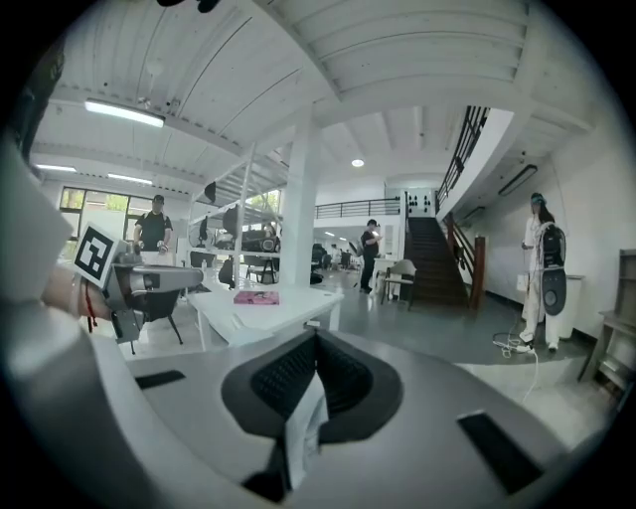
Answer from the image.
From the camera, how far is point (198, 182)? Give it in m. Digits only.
3.04
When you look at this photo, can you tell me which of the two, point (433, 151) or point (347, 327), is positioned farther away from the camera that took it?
point (433, 151)
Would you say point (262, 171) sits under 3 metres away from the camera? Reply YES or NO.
YES
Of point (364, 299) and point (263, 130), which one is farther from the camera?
point (364, 299)
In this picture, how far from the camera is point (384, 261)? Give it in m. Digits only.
2.86
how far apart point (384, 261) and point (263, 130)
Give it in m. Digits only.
3.13
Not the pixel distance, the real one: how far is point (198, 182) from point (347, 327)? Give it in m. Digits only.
4.68
